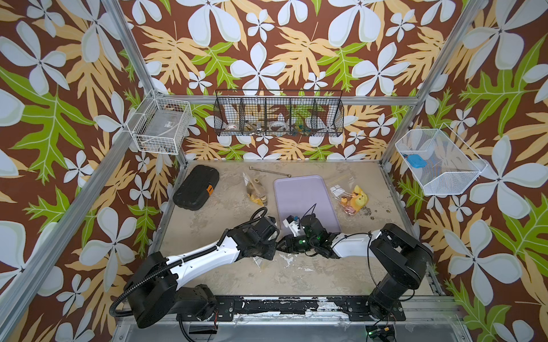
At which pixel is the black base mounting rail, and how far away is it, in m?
(215, 306), 0.765 m
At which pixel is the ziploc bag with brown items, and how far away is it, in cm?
(255, 190), 91.9 cm
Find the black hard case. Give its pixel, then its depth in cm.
(199, 184), 104.8 cm
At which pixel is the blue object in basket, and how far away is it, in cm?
(415, 160), 86.7 cm
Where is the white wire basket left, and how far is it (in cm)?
(160, 125), 87.1 cm
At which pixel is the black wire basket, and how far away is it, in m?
(267, 113), 0.990 m
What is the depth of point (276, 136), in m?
1.141
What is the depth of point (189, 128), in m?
1.097
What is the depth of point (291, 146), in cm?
119.0
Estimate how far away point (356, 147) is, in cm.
119.8
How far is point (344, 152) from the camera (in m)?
1.227
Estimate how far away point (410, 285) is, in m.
0.471
